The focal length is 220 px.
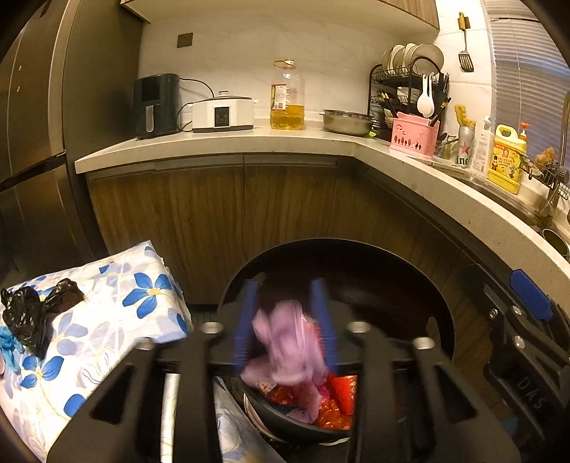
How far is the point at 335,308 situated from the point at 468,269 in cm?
32.7

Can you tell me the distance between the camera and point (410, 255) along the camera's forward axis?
0.431 m

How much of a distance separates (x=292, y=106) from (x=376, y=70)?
647 millimetres

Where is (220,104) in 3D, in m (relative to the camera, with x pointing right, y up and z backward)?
(-0.243, 0.497, -0.725)

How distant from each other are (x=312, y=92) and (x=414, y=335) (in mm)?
1200

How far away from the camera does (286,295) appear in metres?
0.287

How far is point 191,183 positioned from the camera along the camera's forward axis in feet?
2.105

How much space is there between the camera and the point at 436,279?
0.342m

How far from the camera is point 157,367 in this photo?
0.060m

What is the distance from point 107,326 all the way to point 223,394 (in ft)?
0.599

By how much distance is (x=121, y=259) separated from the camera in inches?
13.86

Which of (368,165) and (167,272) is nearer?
(167,272)

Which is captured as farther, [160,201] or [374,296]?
[160,201]

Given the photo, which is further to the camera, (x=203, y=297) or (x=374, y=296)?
(x=203, y=297)

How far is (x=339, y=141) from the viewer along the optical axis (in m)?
0.617

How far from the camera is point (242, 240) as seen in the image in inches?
30.47

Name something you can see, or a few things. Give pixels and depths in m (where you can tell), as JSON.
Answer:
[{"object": "oil bottle", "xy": [287, 100], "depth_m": 0.833}, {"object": "blurred purple plastic bag", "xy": [289, 346]}, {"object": "fridge", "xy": [32, 142]}, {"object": "black round bin", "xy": [420, 285], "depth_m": 0.218}, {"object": "black bag", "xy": [25, 317]}, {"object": "flowered cloth", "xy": [107, 321], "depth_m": 0.216}]

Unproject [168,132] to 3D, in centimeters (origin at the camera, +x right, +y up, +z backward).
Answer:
(-51.6, 45.2, -81.6)
